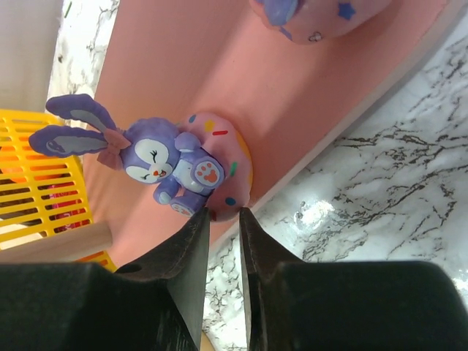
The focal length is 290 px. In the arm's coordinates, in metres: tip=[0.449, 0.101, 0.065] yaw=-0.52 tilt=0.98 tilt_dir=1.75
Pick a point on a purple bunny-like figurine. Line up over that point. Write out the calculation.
Purple bunny-like figurine: at (156, 153)
Going straight down, the gripper lands at: (228, 213)
Offset right in the image ≈ -0.024 m
Offset up in the image ≈ 0.032 m
Image right, in the arm's axes = (cos(yaw), sin(yaw)) = (cos(-0.52), sin(-0.52)) = (0.868, -0.497)
Image up, in the arm's axes = (-sin(yaw), cos(yaw)) = (0.497, 0.868)
Move = offset right × image right + offset up × image up = -0.024 × (0.868, -0.497) + 0.032 × (0.497, 0.868) = (-0.005, 0.040) m
New position = tip + move = (0.449, 0.101) + (-0.005, 0.040) = (0.444, 0.141) m
Distance to move = √((-0.005)² + 0.040²) = 0.040 m
Lined up already (within 0.02 m)? 0.040 ≥ 0.02, so no
